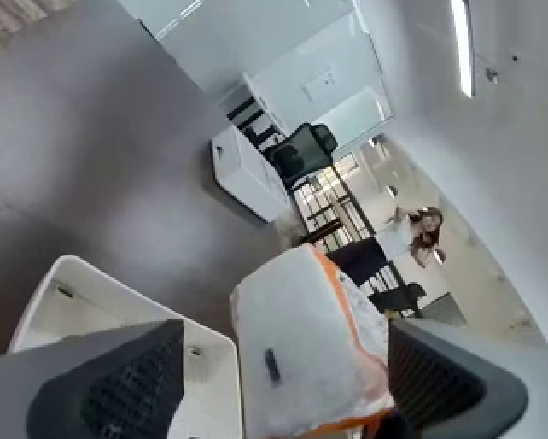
Q1. How far is the container seen at (111, 311) from where the picture was taken? (in meters)
A1. Maybe 0.22 m.

Q2. How far is the point at (287, 125) from where the picture was taken? (in meters)
A2. Maybe 3.51 m.

Q3. How far is the point at (198, 403) from where the picture was taken? (in meters)
A3. Maybe 0.25 m.

Q4. How far is the point at (120, 192) from where the picture was taken? (in meters)
A4. Maybe 0.34 m.

Q5. How far is the point at (233, 62) from where the picture was taken? (in meters)
A5. Maybe 2.66 m.

